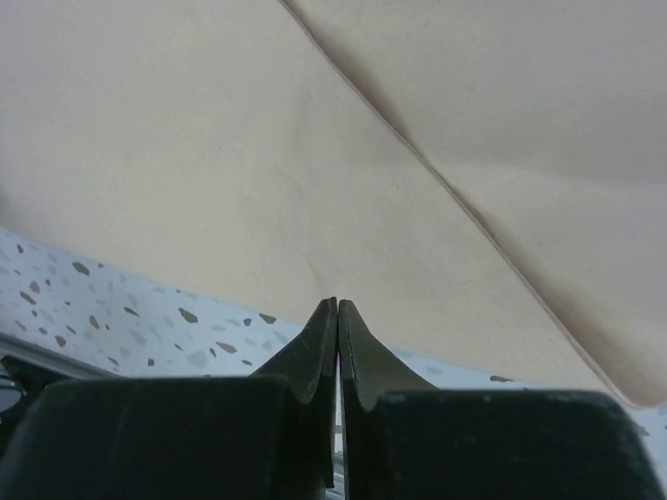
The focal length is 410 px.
Give me the depth of the sheet near x=208, y=156.

9.8 in

How far does pixel x=449, y=361 sit from pixel x=371, y=235?

4.2 in

Estimate the true distance between the sheet near x=208, y=156 and pixel x=377, y=181.

4.2 in

From where the camera stands, is pixel x=118, y=344 or pixel x=371, y=235 closer?

Pixel x=371, y=235

